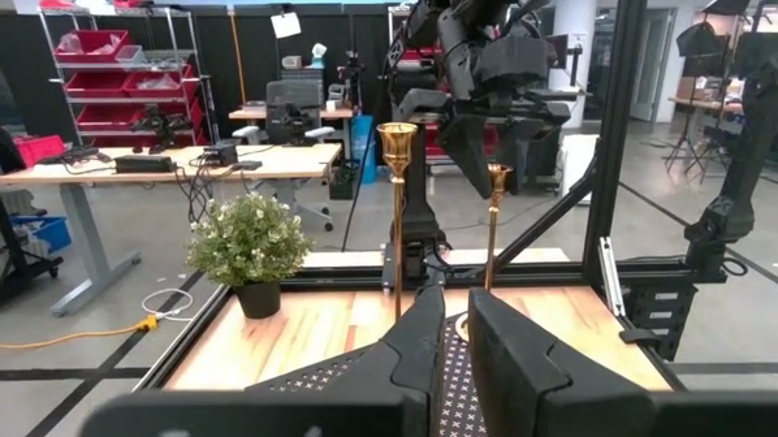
How far does the gold candlestick holder at pixel <397, 133> sit from the gripper fingertips? Reply in plain English.
Measured from the fingertips, the gold candlestick holder at pixel <397, 133> is 239 mm away.
